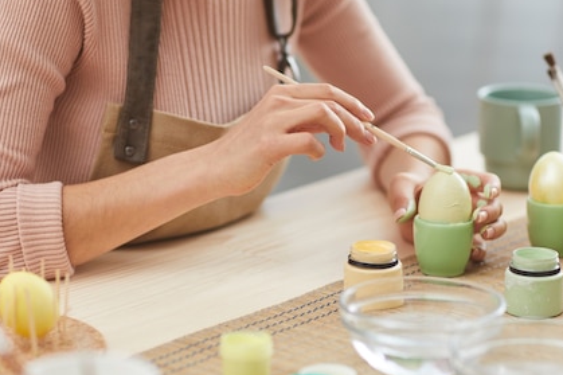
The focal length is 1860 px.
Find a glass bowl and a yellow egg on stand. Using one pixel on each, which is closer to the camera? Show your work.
Glass bowl: pixel (539, 374), depth ≈ 139.9 cm
Yellow egg on stand: pixel (444, 225), depth ≈ 163.5 cm
Compare the depths: 139.9 < 163.5
Closer to the camera: glass bowl
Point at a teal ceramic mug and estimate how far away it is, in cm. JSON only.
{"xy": [517, 129], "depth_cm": 189.9}
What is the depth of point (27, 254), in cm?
163.6
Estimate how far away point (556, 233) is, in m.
1.693
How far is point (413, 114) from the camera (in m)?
1.996
